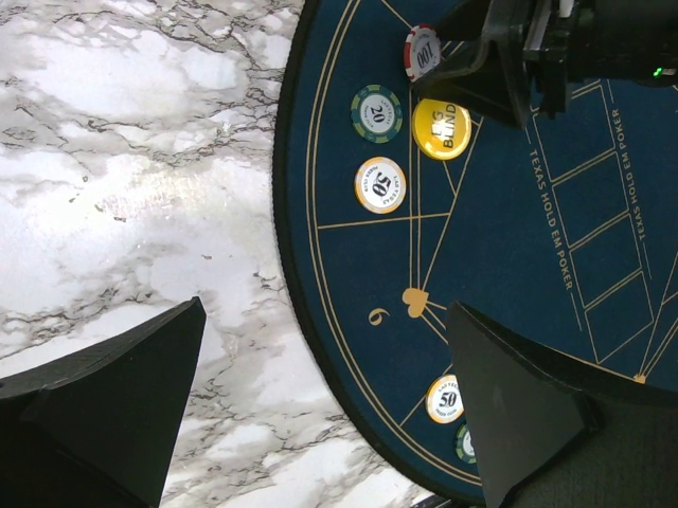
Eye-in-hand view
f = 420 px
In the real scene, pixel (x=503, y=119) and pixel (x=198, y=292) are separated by 22.8 cm, point to point.
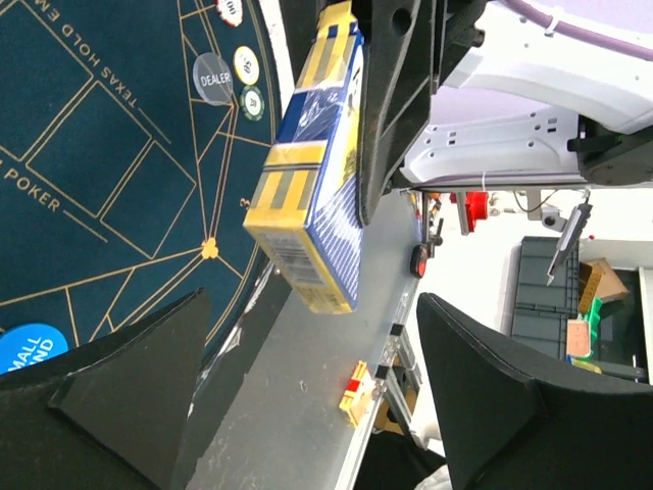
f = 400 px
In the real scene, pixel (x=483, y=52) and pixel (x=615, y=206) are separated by 273.9 cm, point to point.
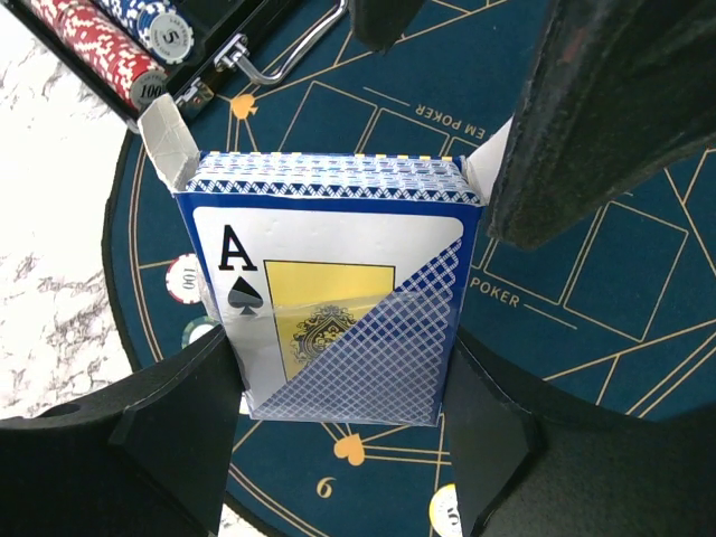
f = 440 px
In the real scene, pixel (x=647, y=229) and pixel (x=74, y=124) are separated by 48.5 cm, point to point.
